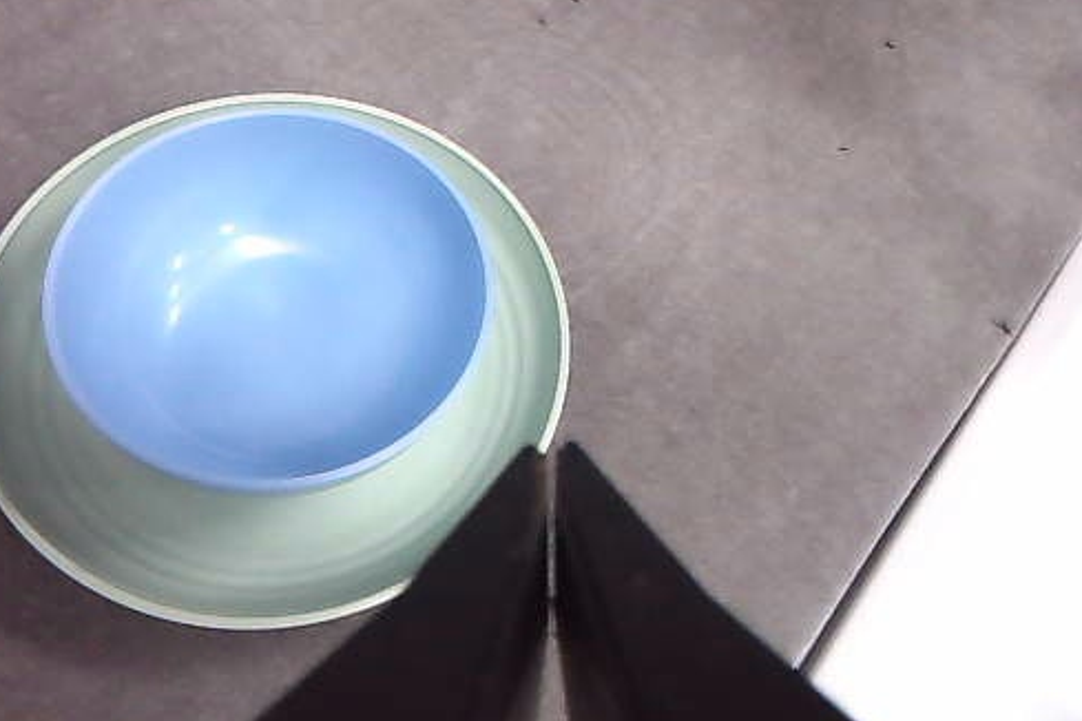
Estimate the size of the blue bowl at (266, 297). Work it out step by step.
Real size ≈ 13.3 cm
Opposite edges: (120, 444), (411, 153)
Apparent size = sqrt((411 - 120)^2 + (444 - 153)^2) = 412 px
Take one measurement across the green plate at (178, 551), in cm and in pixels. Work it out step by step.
Real size ≈ 20.0 cm
Opposite edges: (49, 557), (462, 150)
Apparent size = sqrt((462 - 49)^2 + (557 - 150)^2) = 580 px
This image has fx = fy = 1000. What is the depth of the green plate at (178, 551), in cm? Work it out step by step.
Depth = focal length * real size / apparent size = 1000 * 20.0 / 580 = 34.5 cm
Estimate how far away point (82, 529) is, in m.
0.31
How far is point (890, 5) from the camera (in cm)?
53.8
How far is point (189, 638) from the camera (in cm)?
31.7
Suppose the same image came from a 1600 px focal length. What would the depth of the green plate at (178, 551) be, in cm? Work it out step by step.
Depth = focal length * real size / apparent size = 1600 * 20.0 / 580 = 55.2 cm
